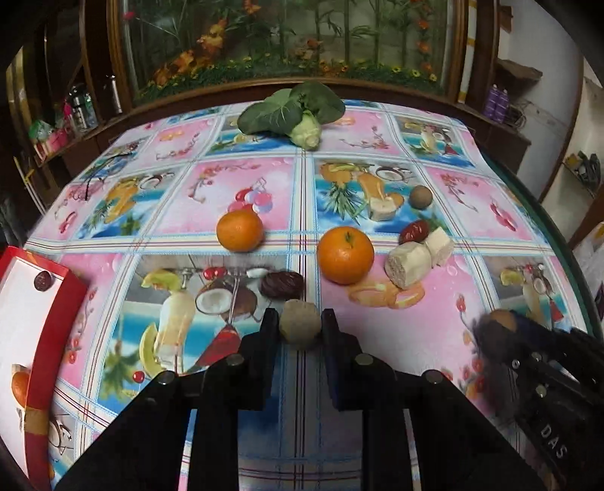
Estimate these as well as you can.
Find the depth of the tabletop at (x=234, y=189). (Unit: centimetres) Reply in plain English.
About 21.7 cm from the camera.
How far do you reckon the tabletop at (x=234, y=189) is from the dark date at (x=282, y=283), in centimetres? Reply in plain English.
Best guess: 13.0 cm.
What's the depth to the dark date at (x=282, y=283), in centimetres? Reply in plain English.
About 13.1 cm.
Which is the closer of the two, the spot at (x=276, y=314) or the spot at (x=228, y=384)? Reply in plain English.
The spot at (x=228, y=384).
Looking at this photo, what's the depth of the spot at (x=287, y=243), in centimetres? Reply in plain English.
Estimated at 16.9 cm.
Measure how much further back the spot at (x=384, y=152) is relative to the spot at (x=285, y=325). (Unit: centimetres) Reply in plain English.
Around 16.3 cm, I think.
What distance separates the spot at (x=361, y=295) from the camera, in centimetres? Reply in plain English.
It's roughly 14.1 cm from the lens.
